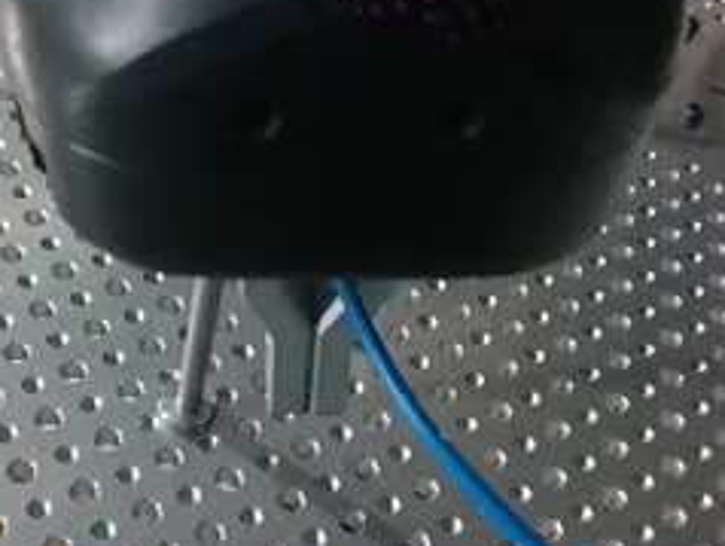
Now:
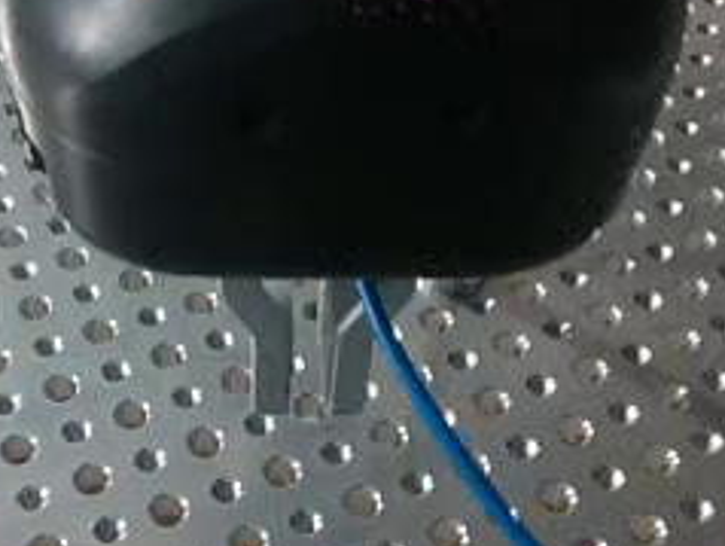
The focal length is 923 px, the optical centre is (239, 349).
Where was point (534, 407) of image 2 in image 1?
[244, 536]
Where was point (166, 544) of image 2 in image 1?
out of view
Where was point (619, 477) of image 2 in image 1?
out of view
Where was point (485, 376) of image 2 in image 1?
[206, 510]
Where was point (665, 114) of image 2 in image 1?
hidden
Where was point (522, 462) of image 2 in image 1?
out of view
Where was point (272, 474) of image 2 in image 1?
out of view
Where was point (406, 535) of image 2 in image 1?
out of view
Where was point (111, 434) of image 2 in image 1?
out of view
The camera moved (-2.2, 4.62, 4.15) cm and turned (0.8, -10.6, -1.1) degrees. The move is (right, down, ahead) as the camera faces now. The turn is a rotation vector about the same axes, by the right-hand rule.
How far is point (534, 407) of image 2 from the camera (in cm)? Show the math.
Match in image 1: (244, 536)
Lens distortion: small
With the camera's turn undone = (244, 536) rotated by (-0.8, 10.6, 1.1) degrees = (413, 555)
Disparity in y = 555 − 407 = 148 px
Pixels from centre = 555 − 349 = 206 px
Depth = (focal length × move down − pixels from centre × move ahead) ÷ disparity = (923 × 4.62 − 206 × 4.15) ÷ 148 = (4264.26 − 854.9) ÷ 148 = 3409.36 ÷ 148 = 23.0 cm
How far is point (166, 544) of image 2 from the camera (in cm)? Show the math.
Match in image 1: out of view, so can't triangulate
Depth ≈ 20.8 cm
